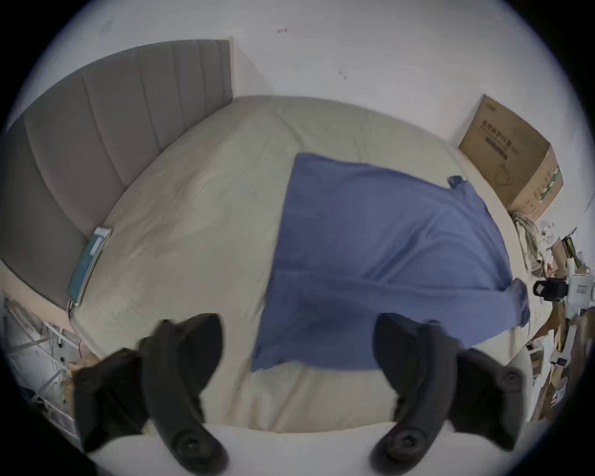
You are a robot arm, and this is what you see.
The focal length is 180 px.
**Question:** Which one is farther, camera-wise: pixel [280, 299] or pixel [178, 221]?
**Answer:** pixel [178, 221]

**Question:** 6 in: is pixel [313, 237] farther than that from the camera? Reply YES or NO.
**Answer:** YES

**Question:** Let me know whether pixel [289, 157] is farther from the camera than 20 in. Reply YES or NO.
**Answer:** NO

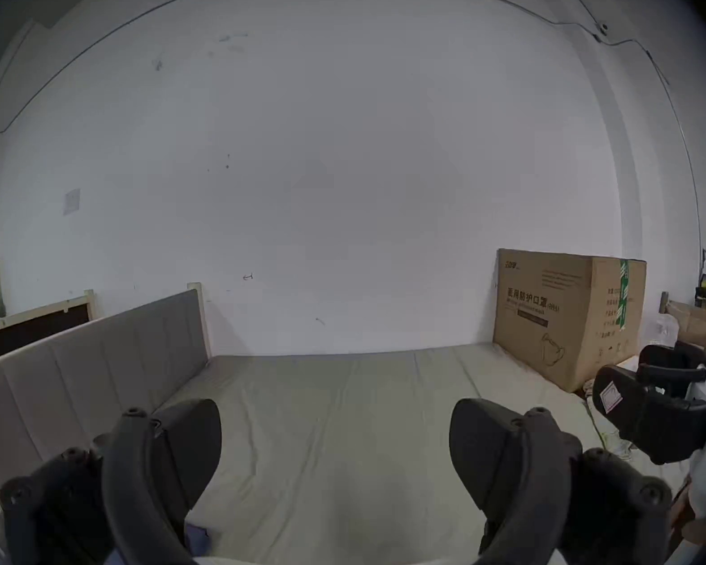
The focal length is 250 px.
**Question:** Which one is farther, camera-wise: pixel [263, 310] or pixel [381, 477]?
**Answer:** pixel [263, 310]

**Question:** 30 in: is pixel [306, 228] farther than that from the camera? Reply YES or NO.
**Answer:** YES

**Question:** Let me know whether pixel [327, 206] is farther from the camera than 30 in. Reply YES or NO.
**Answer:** YES

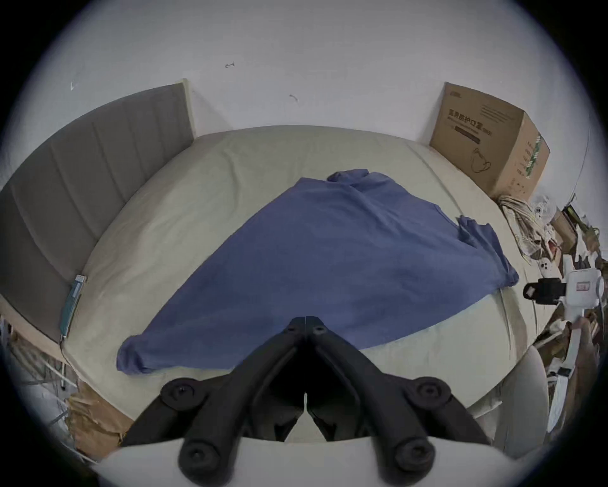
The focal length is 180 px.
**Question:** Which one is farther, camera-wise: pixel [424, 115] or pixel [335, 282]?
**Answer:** pixel [424, 115]

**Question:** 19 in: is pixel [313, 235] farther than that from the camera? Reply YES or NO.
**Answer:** NO

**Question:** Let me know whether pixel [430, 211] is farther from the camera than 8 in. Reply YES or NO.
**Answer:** YES

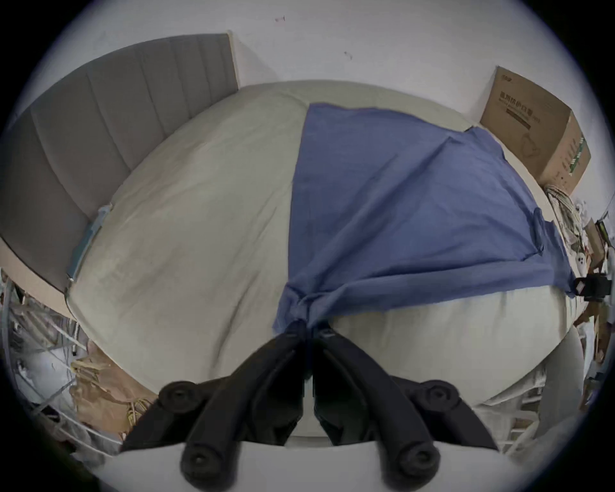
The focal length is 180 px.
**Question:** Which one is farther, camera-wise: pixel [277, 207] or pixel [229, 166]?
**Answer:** pixel [229, 166]

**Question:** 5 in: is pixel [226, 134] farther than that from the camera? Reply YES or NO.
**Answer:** YES

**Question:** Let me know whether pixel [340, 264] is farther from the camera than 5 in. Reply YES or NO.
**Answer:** YES

